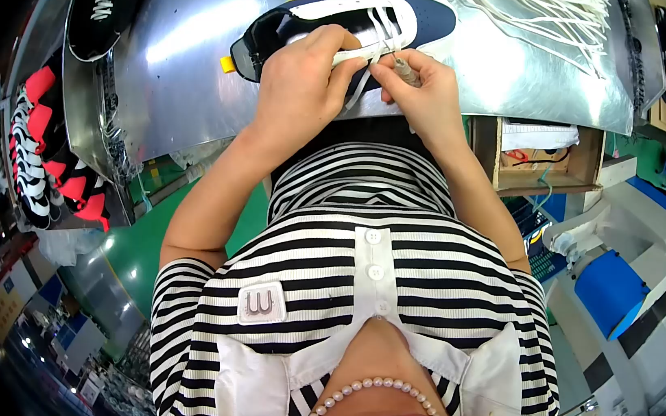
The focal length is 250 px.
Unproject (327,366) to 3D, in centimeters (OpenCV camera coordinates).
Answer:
(-0.6, 10.6, 14.3)

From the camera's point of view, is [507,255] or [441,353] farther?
[507,255]

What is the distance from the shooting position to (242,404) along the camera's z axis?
0.121 m

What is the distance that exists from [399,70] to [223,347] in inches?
11.02

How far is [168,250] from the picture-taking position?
0.269 m

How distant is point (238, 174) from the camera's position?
0.737 ft

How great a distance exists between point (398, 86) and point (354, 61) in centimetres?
4.8

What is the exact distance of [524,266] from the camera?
25.0cm

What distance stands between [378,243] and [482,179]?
0.143 metres

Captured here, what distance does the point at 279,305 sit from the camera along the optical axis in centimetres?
16.6

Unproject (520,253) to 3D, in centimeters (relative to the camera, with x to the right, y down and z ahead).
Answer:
(24.3, 6.0, 25.6)

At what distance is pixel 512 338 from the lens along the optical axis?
0.422ft

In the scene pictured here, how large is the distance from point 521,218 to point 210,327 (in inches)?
49.13

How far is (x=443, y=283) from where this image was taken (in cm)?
16.6

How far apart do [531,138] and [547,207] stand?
0.402 m

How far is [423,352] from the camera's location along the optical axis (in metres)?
0.143

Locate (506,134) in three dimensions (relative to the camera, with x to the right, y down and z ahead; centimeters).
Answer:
(31.6, -13.7, 36.5)

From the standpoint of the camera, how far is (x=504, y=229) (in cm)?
24.7

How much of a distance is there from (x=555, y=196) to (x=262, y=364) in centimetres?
84.5
